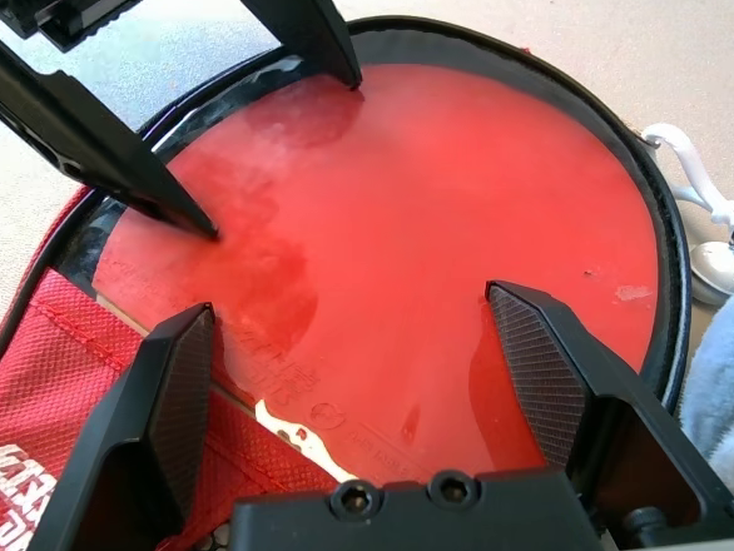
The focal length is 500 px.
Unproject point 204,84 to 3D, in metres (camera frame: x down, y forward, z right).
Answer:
(-0.067, 0.171, -0.057)

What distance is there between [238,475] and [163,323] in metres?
0.038

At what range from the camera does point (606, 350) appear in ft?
0.300

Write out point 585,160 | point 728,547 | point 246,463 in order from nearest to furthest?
1. point 728,547
2. point 246,463
3. point 585,160

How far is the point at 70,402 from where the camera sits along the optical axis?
114 millimetres

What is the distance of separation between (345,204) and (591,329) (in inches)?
3.04

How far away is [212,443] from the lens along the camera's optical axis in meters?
0.111

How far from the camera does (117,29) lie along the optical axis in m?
0.198

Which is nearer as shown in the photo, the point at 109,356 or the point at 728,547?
the point at 728,547

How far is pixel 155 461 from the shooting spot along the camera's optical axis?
0.077 metres

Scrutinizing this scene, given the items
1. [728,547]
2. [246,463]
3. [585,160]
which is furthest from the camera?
[585,160]

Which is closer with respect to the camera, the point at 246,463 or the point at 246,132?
the point at 246,463

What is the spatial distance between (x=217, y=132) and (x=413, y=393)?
10.7 centimetres

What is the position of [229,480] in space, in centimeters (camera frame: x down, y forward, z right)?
(4.6, 10.9, -3.1)

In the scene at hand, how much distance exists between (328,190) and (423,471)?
0.084m

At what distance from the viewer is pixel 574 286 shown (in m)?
0.138

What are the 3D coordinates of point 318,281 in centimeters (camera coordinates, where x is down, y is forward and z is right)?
(0.2, 13.5, -1.3)

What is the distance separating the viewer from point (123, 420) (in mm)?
78

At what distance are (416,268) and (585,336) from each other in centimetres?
5.4

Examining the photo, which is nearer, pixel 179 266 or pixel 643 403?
pixel 643 403

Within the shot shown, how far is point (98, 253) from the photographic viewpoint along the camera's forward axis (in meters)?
0.137

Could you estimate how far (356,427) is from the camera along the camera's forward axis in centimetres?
11.8

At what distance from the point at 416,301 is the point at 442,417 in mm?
32
